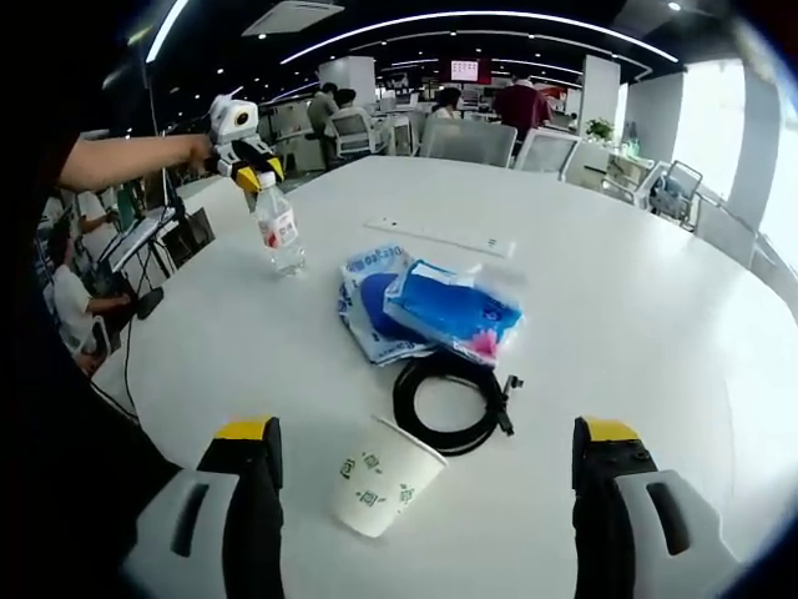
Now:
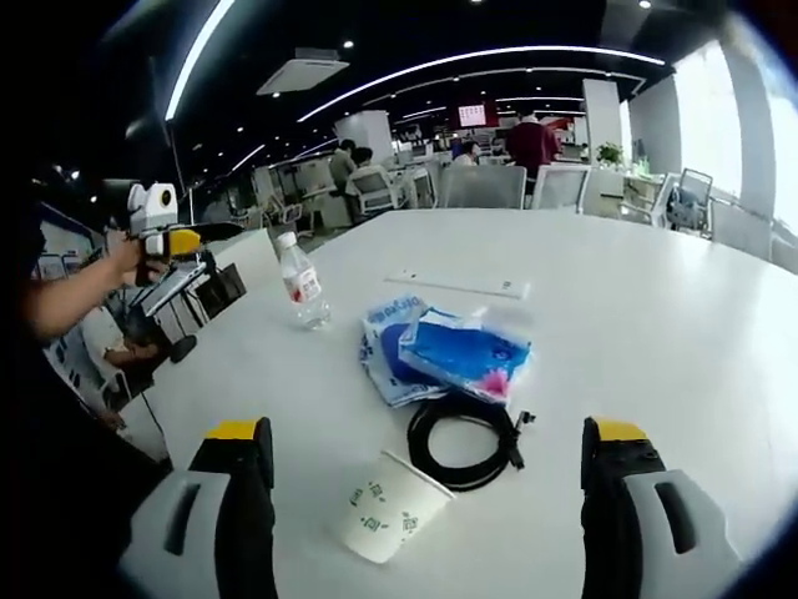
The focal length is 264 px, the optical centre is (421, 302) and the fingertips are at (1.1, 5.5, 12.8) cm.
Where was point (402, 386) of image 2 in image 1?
[385, 341]
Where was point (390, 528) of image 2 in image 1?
[387, 501]
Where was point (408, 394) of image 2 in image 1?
[393, 351]
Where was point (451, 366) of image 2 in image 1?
[441, 324]
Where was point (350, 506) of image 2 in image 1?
[342, 478]
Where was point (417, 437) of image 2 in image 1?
[402, 398]
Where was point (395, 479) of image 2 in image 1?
[390, 448]
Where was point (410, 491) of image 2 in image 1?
[406, 461]
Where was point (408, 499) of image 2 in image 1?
[404, 470]
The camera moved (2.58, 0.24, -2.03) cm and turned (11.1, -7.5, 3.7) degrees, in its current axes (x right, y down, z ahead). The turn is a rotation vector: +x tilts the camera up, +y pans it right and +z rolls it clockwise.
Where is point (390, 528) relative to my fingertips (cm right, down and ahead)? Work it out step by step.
Match in image 1: (387, 501)
Lens distortion: too large to triangulate
Depth by eye ≈ 13.5 cm
Right of the camera ≈ -2.2 cm
Down from the camera ≈ 16.0 cm
From the fingertips = (right, down, depth) − fingertips = (-2.2, 16.0, 13.5) − (1.1, 5.5, 12.8) = (-3.3, 10.5, 0.7) cm
Between the fingers? no
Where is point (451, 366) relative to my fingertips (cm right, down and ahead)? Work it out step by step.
Match in image 1: (441, 324)
Lens distortion: small
Without the rotation = (441, 324) rotated by (-11.1, 7.5, -3.7) degrees = (481, 375)
Shift in x = 481 − 451 = 30 px
Pixels from centre = 481 − 421 = 60 px
Depth = (focal length × move right − pixels from centre × move ahead) ÷ shift = (264 × 2.58 − 60 × (-2.03)) ÷ 30 = (681.12 − (-121.8)) ÷ 30 = 802.92 ÷ 30 = 26.8 cm
Right of the camera = (x − centre x) × depth ÷ focal length = (451 − 421) × 26.8 ÷ 264 = 3.0 cm
Down from the camera = (y − centre y) × depth ÷ focal length = (366 − 302) × 26.8 ÷ 264 = 6.5 cm
From the fingertips = (right, down, depth) − fingertips = (3.0, 6.5, 26.8) − (1.1, 5.5, 12.8) = (1.9, 1.0, 14.0) cm
Between the fingers? no
